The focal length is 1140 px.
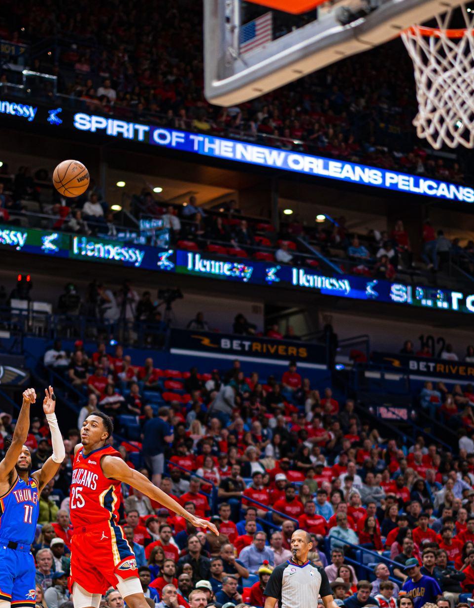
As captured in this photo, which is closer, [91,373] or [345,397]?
[91,373]

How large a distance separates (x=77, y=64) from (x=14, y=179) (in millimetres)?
3182

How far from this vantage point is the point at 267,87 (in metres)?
7.57

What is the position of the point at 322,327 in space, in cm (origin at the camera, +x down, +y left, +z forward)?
(64, -229, 3051)

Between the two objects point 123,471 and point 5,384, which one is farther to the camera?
point 5,384

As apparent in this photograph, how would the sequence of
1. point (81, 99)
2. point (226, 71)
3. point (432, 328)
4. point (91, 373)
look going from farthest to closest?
point (432, 328) > point (81, 99) > point (91, 373) > point (226, 71)

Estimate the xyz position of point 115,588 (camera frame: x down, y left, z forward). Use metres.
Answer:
(2.17, 0.93, 8.63)

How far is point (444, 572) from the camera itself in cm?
1620

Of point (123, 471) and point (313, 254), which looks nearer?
point (123, 471)

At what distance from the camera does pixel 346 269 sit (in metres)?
28.1

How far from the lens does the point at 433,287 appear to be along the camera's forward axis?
29.1 m

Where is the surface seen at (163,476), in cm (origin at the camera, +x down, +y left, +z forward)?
(282, 120, 1855)

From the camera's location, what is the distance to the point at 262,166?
27629 mm

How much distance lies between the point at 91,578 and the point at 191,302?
21.2 metres

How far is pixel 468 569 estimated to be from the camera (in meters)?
16.7

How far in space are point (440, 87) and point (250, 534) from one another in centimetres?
777

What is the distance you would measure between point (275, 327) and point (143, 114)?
24.0ft

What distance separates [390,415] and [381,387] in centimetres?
129

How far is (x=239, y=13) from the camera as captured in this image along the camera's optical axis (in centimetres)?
786

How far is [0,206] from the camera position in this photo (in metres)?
23.7

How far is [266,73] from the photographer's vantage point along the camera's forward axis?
24.5 ft

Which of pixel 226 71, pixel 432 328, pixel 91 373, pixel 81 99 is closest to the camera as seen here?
pixel 226 71

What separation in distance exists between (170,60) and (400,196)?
7207 millimetres
